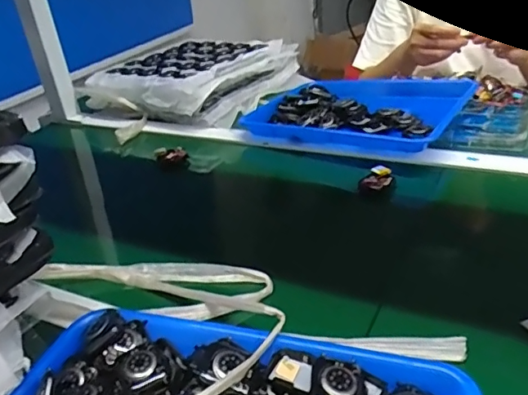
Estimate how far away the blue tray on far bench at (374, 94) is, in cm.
86.0
